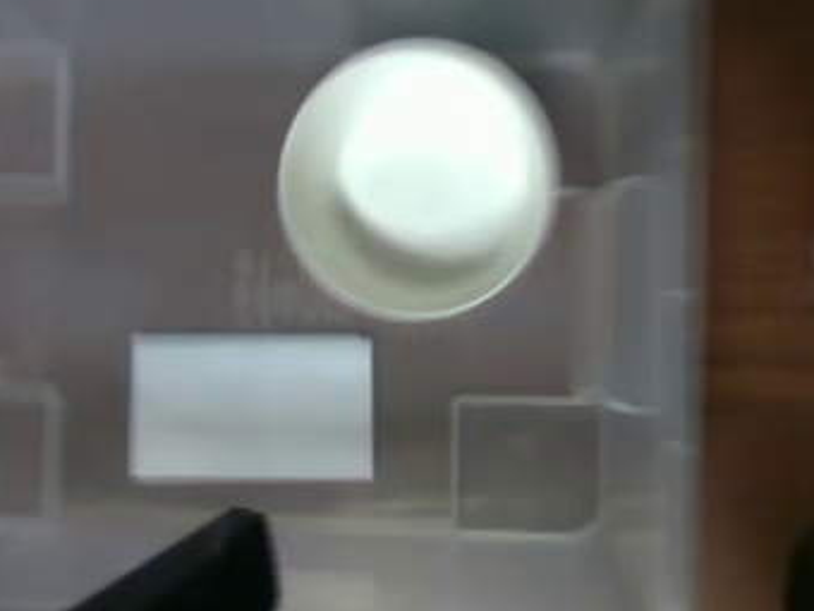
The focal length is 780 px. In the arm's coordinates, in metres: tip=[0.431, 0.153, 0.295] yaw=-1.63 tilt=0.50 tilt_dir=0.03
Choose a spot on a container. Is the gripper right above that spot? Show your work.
Container: at (56, 41)
Where the gripper would land: (551, 404)
Error right in the picture ≈ -0.263 m
Error up in the picture ≈ 0.191 m
Picture right, in the arm's axes = (cos(yaw), sin(yaw)) = (cos(-1.63), sin(-1.63)) = (-0.059, -0.998)
Picture up, in the arm's axes = (-sin(yaw), cos(yaw)) = (0.998, -0.059)
Move = error right × picture right + error up × picture up = -0.263 × (-0.059, -0.998) + 0.191 × (0.998, -0.059) = (0.206, 0.251) m
Target = tip + move = (0.431, 0.153) + (0.206, 0.251) = (0.637, 0.404) m
Length of the move = √(0.206² + 0.251²) = 0.325 m
Lined up (within 0.02 m)? 0.325 ≥ 0.02, so no
